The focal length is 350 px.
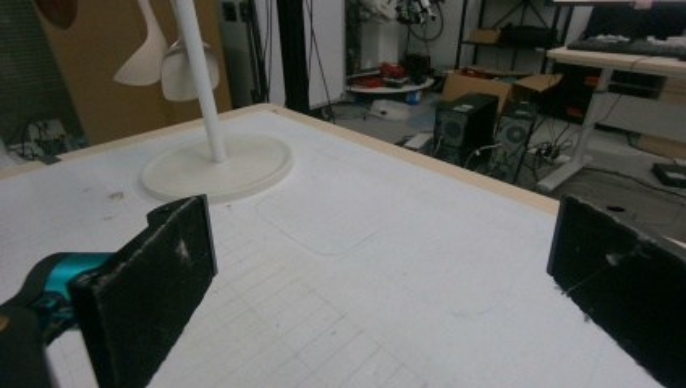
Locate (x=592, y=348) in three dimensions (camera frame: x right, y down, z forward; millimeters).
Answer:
(179, 112, 250)

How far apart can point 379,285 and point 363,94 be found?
9.269 feet

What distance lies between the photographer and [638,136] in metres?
2.175

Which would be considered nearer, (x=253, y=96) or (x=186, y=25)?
(x=186, y=25)

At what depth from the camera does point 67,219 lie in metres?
0.407

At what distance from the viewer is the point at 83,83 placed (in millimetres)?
1532

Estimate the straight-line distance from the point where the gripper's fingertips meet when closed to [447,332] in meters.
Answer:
0.194

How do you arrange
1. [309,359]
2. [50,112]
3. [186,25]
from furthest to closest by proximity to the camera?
1. [50,112]
2. [186,25]
3. [309,359]

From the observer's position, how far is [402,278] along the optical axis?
1.029ft

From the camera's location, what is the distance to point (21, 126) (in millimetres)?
2019

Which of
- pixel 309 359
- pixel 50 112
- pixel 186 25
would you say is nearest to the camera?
pixel 309 359

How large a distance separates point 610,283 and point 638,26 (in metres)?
2.979

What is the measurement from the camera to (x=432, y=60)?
3.326 meters

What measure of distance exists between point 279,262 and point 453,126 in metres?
1.497

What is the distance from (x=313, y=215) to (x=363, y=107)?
8.571ft

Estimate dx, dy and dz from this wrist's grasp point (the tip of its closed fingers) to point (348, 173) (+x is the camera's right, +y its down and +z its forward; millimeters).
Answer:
(-2, -33, 378)

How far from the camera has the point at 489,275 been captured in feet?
1.032

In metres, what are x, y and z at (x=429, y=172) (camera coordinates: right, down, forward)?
(0.119, -0.029, 0.489)

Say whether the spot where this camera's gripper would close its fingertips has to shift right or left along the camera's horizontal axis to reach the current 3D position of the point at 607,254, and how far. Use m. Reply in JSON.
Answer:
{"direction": "right", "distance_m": 0.045}

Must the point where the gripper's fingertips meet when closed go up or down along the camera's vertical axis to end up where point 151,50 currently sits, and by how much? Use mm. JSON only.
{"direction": "up", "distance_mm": 176}

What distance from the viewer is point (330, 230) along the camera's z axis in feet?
1.237

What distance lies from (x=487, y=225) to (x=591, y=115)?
1.634 meters

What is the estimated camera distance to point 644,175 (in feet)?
5.903

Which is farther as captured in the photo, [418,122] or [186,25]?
[418,122]

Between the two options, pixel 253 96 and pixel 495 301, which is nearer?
pixel 495 301

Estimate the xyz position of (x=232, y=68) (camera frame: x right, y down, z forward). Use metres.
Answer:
(-0.727, -0.811, 2.286)

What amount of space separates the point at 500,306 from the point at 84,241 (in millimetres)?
411
